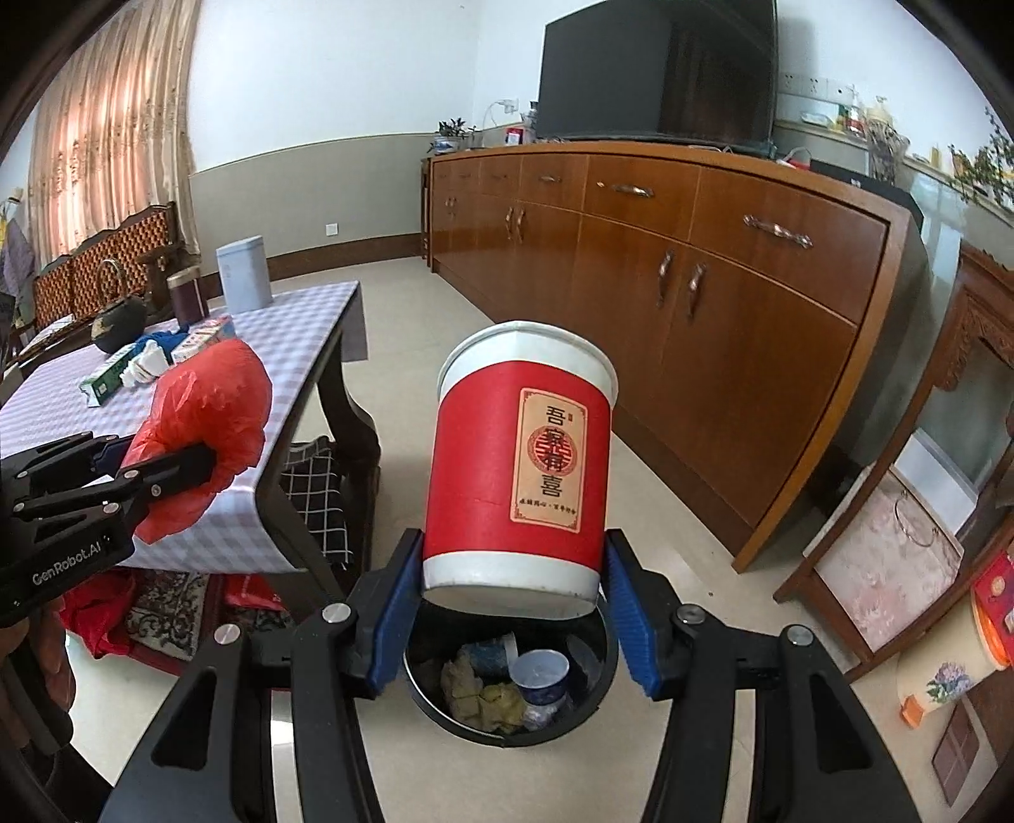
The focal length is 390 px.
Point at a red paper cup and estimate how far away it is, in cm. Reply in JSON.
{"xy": [515, 507], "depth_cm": 9.1}
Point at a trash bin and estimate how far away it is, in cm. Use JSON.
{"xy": [442, 630], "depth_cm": 46.8}
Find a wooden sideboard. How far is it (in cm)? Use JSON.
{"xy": [734, 287], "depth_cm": 58.0}
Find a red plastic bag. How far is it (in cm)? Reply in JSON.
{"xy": [213, 398], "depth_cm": 12.7}
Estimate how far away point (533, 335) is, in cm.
11.5
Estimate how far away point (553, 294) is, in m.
1.14
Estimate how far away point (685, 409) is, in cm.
77.9
